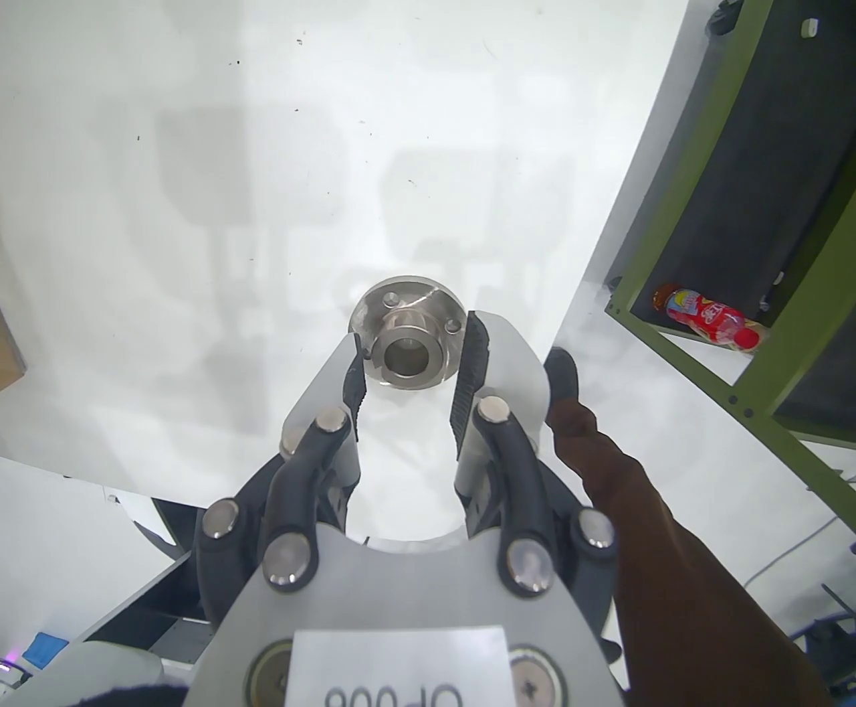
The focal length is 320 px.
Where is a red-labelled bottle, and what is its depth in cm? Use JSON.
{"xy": [709, 314], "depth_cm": 53.1}
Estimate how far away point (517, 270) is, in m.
0.141
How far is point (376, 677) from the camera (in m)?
0.046
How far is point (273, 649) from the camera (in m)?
0.049
